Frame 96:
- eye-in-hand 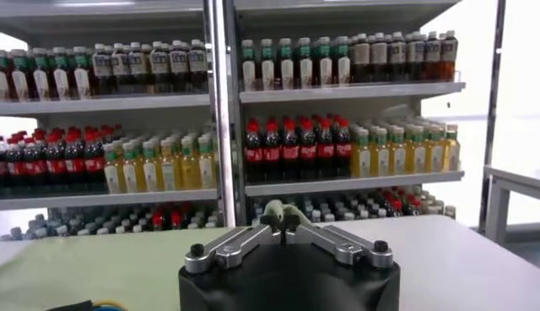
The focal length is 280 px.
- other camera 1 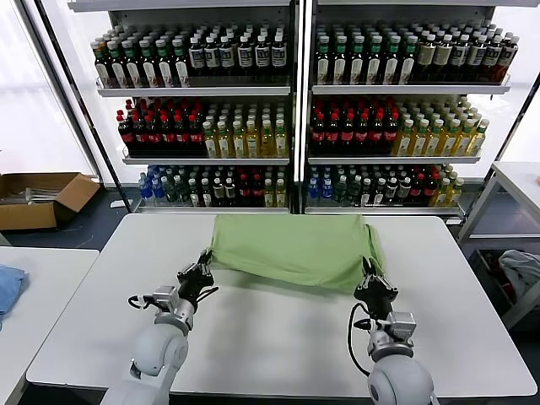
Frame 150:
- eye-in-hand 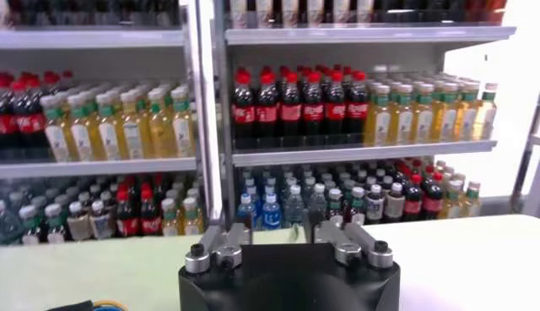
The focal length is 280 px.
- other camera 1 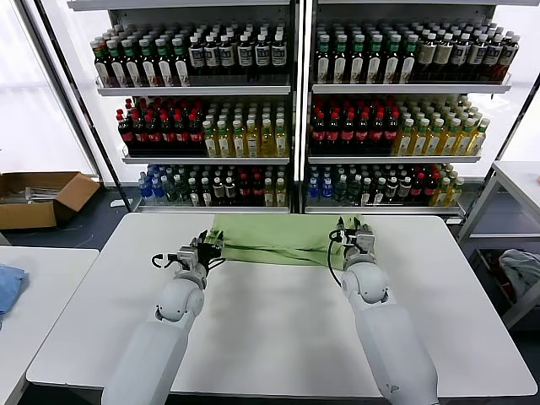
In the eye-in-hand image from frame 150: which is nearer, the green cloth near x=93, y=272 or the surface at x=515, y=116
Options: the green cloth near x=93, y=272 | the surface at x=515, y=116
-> the green cloth near x=93, y=272
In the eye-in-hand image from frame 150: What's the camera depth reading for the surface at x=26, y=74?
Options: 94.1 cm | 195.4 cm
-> 94.1 cm
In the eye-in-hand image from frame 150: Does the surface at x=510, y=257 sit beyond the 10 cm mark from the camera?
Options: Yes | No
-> Yes
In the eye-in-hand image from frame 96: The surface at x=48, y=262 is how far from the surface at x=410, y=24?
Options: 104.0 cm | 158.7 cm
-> 158.7 cm
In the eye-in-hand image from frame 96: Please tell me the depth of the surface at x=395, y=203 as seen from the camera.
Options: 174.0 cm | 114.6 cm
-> 114.6 cm
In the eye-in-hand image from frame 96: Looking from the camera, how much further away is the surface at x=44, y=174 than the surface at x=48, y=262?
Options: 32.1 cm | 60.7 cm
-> 60.7 cm
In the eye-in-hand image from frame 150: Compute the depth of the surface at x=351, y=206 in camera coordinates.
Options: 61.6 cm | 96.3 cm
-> 96.3 cm
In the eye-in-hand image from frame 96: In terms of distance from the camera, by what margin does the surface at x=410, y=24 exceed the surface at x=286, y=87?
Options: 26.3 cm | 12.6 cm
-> 26.3 cm
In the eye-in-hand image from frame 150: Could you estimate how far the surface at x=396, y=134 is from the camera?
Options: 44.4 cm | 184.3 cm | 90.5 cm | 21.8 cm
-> 90.5 cm
